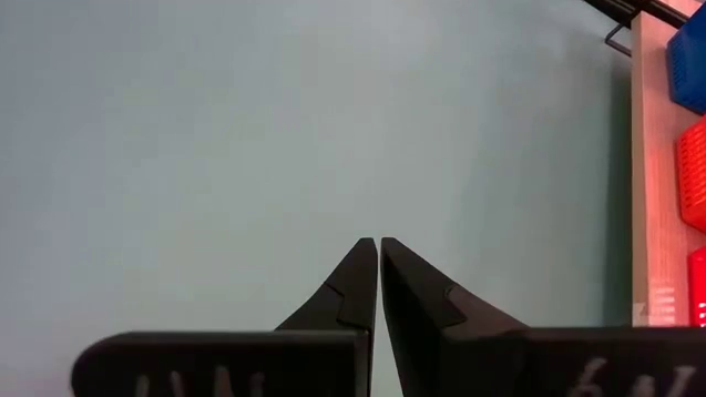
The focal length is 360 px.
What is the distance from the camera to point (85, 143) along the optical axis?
0.230 meters

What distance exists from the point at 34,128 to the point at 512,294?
34.1 centimetres

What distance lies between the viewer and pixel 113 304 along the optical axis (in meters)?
0.198

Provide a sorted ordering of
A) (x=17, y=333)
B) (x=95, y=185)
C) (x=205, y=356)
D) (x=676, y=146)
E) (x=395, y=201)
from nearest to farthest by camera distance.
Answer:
1. (x=205, y=356)
2. (x=17, y=333)
3. (x=95, y=185)
4. (x=395, y=201)
5. (x=676, y=146)

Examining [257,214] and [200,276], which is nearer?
[200,276]

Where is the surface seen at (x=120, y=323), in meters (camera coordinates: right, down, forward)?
(-0.127, 0.068, 0.195)

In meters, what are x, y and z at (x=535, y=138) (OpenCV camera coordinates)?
(0.172, -0.057, 0.340)

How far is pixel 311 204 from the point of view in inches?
9.97

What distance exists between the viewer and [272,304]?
220mm

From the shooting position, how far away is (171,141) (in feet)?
0.806

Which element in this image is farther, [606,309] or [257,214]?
[606,309]

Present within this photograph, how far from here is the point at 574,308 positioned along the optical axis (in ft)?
0.897

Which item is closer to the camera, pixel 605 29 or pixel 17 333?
pixel 17 333

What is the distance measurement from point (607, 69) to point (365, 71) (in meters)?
0.305

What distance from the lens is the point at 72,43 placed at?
0.840ft

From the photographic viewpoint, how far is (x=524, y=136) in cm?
33.6

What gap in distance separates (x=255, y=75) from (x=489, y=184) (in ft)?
0.689

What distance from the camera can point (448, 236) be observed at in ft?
0.888

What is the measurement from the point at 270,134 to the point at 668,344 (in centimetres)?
25.7

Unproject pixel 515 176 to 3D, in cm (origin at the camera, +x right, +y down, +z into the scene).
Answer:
(14.1, -1.9, 31.3)

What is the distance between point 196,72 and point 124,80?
1.93 inches

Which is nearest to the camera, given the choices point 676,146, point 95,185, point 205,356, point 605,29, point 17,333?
point 205,356
